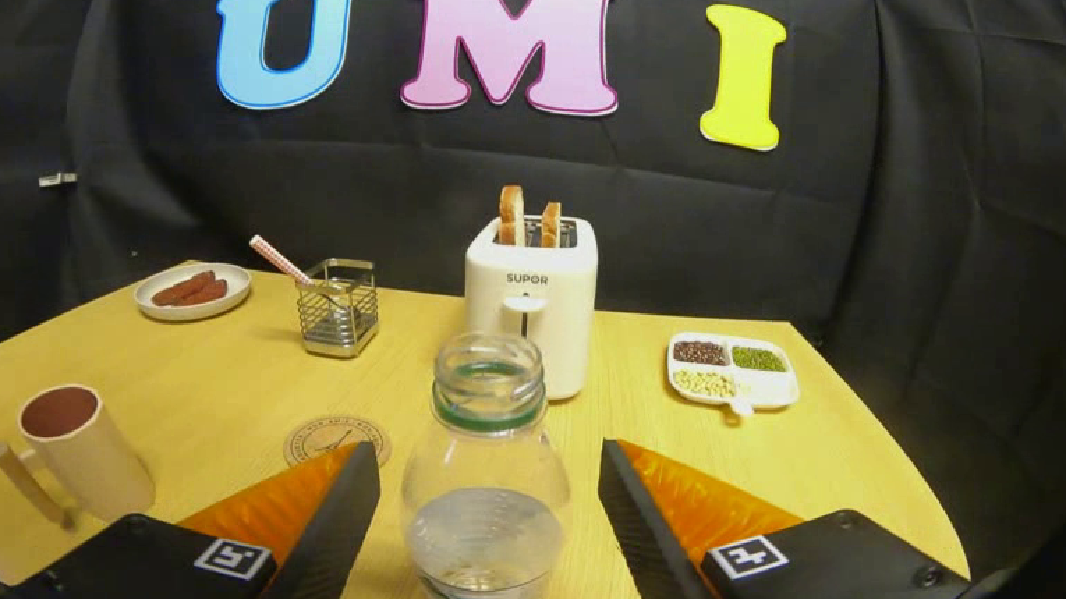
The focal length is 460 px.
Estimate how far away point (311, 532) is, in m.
0.083
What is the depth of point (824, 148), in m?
0.643
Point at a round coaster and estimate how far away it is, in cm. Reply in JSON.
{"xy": [337, 429], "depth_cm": 37.4}
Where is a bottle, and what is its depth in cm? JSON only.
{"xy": [487, 485], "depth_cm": 11.9}
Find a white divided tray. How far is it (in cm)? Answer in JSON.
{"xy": [728, 383], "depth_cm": 42.8}
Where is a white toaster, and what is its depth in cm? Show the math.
Pixel: (530, 283)
Endpoints: (466, 308), (592, 308)
Size in the image = 592 − 466 = 126 px
Real size ≈ 11.9 cm
Distance from the camera = focal length × real size ÷ size in the image = 460 × 11.9 ÷ 126 = 43.4 cm
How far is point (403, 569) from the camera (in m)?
0.227
